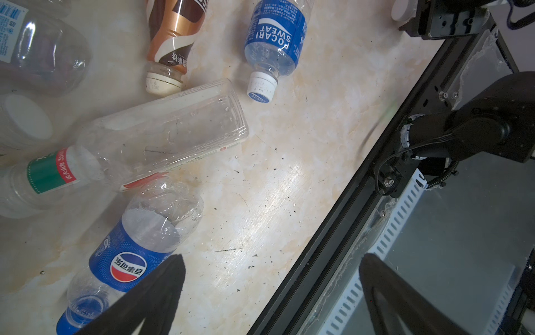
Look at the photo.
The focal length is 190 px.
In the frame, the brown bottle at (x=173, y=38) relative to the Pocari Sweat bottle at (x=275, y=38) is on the left.
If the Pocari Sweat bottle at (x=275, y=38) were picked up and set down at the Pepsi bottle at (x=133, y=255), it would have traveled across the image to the left.
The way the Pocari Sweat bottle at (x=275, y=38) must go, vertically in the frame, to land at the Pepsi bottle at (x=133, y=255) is down.
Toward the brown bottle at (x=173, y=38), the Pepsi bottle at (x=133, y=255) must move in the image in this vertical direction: up.
